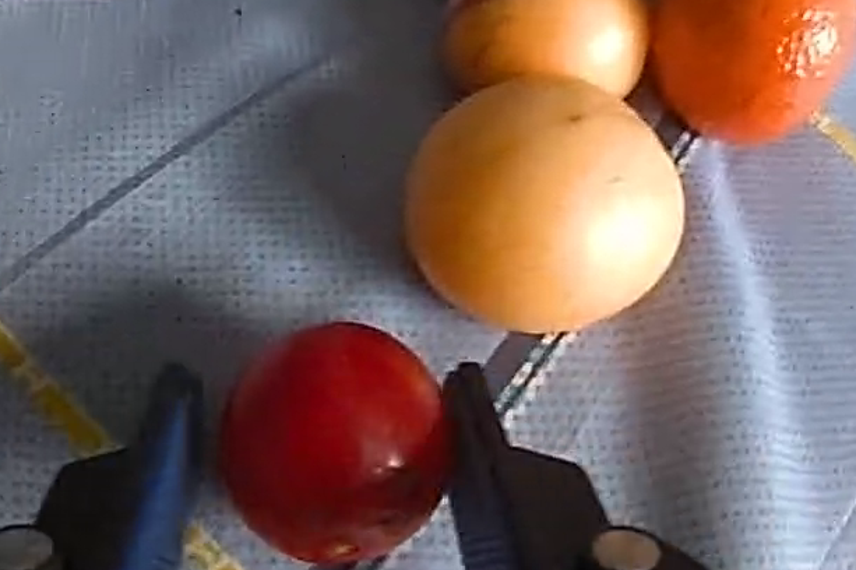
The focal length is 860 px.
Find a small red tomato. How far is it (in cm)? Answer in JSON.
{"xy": [337, 456], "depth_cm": 10.3}
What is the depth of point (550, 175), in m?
0.126
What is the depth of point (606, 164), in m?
0.125
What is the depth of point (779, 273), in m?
0.151
